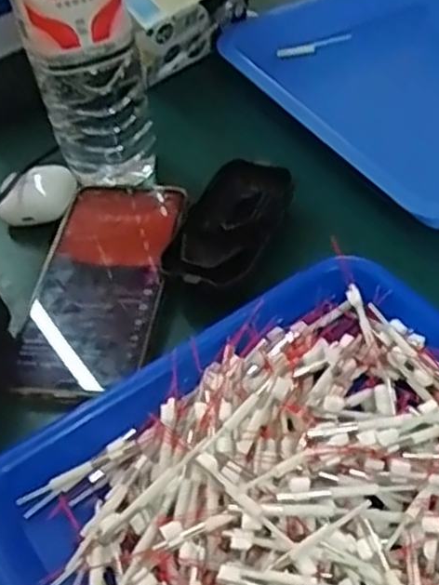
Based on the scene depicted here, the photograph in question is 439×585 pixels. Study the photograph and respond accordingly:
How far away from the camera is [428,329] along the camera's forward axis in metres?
0.385

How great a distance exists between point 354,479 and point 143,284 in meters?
0.190

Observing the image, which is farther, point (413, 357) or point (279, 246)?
point (279, 246)

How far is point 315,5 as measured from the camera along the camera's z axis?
620 mm

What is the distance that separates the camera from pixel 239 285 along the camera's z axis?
1.476 feet

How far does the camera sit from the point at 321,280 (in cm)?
41.1

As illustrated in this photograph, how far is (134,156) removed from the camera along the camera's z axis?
0.521 meters

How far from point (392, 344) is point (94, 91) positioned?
0.803 feet

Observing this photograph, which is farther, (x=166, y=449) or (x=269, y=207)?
(x=269, y=207)

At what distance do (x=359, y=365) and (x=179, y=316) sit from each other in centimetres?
11.5

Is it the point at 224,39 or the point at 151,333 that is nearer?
the point at 151,333

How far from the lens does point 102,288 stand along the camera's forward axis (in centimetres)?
45.2

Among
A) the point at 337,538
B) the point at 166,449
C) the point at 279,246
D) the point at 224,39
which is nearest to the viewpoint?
the point at 337,538

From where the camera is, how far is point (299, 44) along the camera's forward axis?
0.626 meters

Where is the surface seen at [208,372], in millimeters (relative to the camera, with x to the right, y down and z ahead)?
(-5, 42, 381)

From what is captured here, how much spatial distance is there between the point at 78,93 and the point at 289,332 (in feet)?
0.676

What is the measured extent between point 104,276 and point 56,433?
12.1 cm

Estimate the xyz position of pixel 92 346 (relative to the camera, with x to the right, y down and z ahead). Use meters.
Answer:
(-0.070, 0.031, 0.426)

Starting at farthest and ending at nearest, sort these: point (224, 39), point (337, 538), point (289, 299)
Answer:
point (224, 39), point (289, 299), point (337, 538)

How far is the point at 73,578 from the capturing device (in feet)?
1.075

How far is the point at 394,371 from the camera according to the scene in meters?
0.383

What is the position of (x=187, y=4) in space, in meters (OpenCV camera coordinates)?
(-0.022, -0.216, 0.587)

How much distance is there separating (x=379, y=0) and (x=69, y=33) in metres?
0.293
